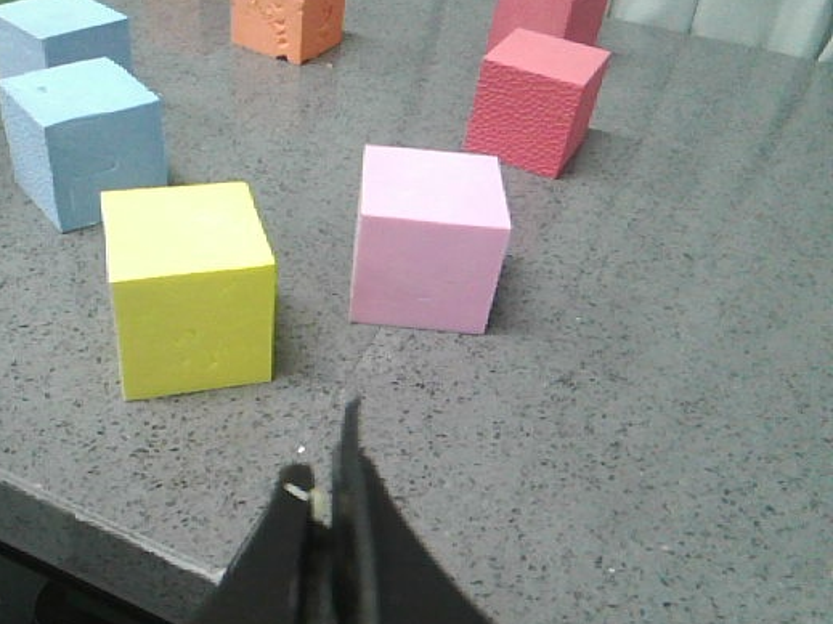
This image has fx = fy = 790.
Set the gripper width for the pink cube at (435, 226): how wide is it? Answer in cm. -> 6.2 centimetres, roughly.
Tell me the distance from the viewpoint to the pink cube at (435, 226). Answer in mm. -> It's roughly 326 millimetres from the lens.
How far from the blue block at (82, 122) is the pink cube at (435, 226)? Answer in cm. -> They're about 17.4 centimetres apart.
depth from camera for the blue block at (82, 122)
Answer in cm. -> The camera is 37.3 centimetres from the blue block at (82, 122).
